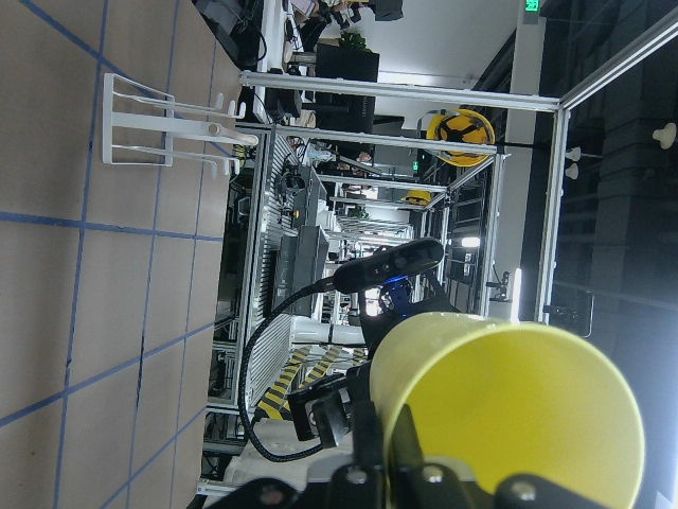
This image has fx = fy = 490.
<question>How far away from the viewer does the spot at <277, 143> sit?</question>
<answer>Roughly 197.5 centimetres.</answer>
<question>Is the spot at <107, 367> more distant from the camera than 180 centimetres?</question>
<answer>No.</answer>
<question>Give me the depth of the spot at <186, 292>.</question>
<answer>Roughly 115.1 centimetres.</answer>
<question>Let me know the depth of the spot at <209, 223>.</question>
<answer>Roughly 125.6 centimetres.</answer>
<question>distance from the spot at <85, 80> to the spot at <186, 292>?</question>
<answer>Roughly 58.5 centimetres.</answer>
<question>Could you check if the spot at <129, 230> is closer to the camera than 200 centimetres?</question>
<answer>Yes.</answer>
